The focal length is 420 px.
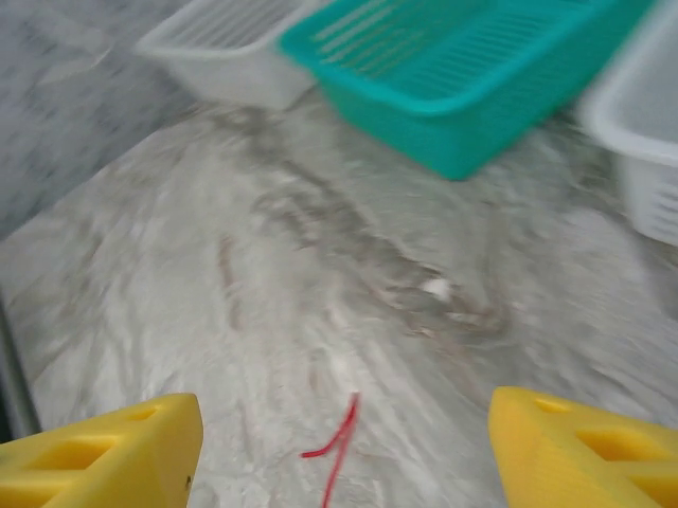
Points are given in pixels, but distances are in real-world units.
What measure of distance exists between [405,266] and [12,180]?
593 mm

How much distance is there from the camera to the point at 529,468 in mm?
76

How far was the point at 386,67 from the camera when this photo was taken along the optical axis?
1.617ft

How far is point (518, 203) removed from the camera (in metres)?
0.333

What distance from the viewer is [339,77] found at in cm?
33.3

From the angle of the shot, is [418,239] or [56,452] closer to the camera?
[56,452]

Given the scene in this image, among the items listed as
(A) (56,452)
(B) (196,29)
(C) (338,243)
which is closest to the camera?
(A) (56,452)

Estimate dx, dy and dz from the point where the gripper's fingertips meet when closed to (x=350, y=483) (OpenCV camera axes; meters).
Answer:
(0.005, 0.100, 0.149)

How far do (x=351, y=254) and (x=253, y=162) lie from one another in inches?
8.11

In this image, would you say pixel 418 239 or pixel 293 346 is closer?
pixel 293 346

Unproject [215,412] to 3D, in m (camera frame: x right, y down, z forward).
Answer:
(-0.090, 0.114, 0.297)

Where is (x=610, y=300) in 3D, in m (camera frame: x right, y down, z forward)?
(0.173, 0.029, 0.263)

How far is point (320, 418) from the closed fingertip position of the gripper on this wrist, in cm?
19.3

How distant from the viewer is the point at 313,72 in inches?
14.28

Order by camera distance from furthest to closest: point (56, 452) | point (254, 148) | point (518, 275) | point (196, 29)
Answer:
point (196, 29) > point (254, 148) > point (518, 275) > point (56, 452)

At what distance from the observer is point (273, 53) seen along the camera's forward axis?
452mm

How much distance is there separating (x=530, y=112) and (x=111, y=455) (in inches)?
14.82

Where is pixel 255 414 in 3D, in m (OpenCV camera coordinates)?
(-0.059, 0.112, 0.287)

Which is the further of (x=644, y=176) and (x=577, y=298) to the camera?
(x=577, y=298)

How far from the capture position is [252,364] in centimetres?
31.4

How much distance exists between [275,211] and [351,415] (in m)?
0.224

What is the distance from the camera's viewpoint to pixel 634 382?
230 millimetres

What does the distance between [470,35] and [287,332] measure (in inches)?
17.16

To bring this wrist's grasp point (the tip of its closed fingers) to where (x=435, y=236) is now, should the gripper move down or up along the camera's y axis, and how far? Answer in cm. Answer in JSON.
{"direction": "up", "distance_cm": 5.0}

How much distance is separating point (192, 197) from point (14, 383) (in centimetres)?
24.8

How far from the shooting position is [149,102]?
0.664 meters

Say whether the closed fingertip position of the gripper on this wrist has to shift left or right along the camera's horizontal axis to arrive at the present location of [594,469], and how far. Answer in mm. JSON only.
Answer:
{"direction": "right", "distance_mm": 35}
